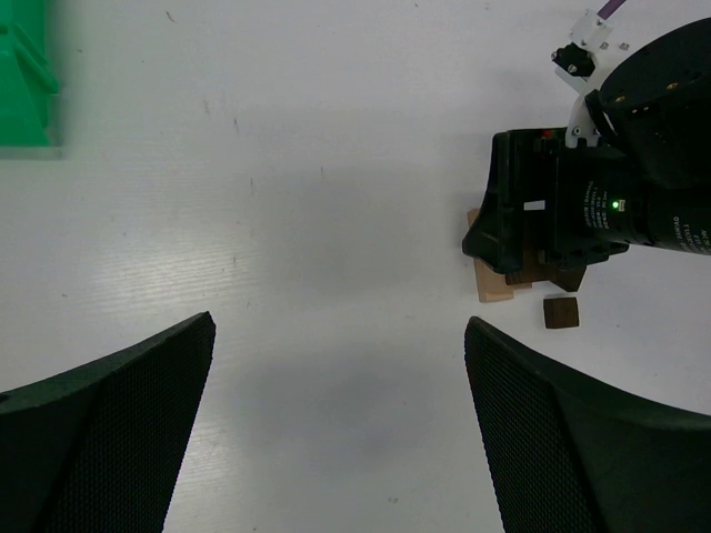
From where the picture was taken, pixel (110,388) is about 8.8 cm away.
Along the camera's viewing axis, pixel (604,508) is 6.7 cm out.
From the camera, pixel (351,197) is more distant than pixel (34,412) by 33.5 cm.
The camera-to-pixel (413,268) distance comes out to 40.9 cm.
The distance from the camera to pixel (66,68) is 35.8 cm.
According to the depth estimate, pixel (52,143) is 35.0 cm from the camera.
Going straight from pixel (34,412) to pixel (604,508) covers 9.0 cm.
